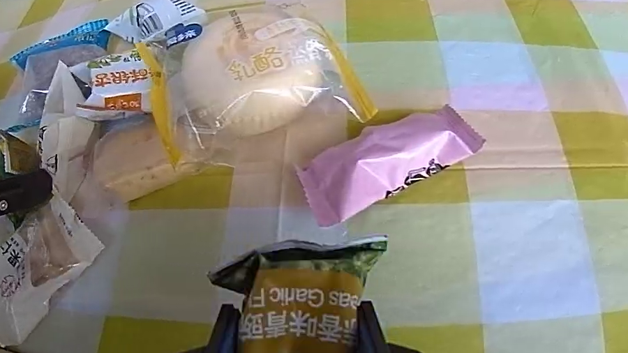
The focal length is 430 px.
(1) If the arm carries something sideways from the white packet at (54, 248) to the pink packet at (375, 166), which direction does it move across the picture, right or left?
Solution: Right
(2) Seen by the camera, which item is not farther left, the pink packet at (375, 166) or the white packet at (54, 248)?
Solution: The pink packet
